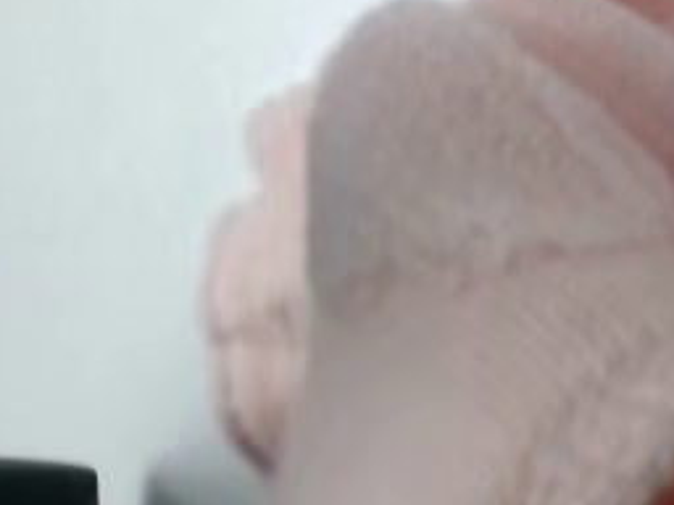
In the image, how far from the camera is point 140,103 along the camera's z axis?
0.24 m

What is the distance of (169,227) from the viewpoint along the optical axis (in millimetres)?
231

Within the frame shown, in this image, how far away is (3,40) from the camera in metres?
0.27

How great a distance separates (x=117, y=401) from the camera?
24.7 cm

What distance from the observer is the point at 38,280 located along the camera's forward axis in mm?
264

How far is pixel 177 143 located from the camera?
22.8 centimetres

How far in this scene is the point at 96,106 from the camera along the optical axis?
0.25 meters
